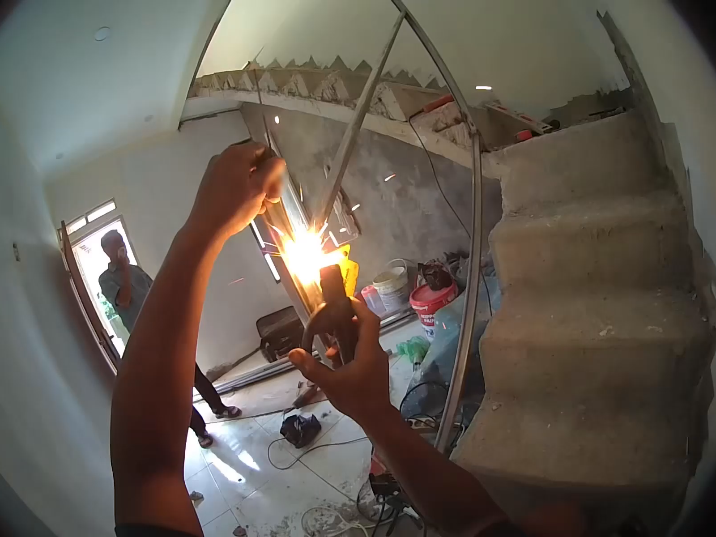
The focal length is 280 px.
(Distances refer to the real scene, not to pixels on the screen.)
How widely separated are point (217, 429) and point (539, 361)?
213.4cm

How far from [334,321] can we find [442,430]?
49.1 cm

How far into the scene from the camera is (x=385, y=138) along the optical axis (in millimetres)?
2080

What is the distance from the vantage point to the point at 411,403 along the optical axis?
1.268m

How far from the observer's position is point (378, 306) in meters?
2.531

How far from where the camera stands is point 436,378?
1.228 meters

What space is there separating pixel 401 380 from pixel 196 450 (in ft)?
5.349

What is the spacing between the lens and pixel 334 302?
32.4 centimetres

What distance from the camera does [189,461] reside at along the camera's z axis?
1.339 m

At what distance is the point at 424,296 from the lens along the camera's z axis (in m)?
1.686

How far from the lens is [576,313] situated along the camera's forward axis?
22.64 inches

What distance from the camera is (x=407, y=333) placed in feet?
6.817

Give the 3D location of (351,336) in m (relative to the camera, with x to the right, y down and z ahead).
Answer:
(-0.008, 0.083, 0.330)

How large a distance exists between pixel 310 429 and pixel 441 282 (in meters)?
1.173

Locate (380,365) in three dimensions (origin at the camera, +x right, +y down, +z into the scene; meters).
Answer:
(0.028, 0.117, 0.319)

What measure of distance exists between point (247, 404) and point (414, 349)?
56.45 inches

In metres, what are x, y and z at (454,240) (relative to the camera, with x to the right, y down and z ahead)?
(0.738, -0.211, 2.015)

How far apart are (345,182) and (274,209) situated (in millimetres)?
2260
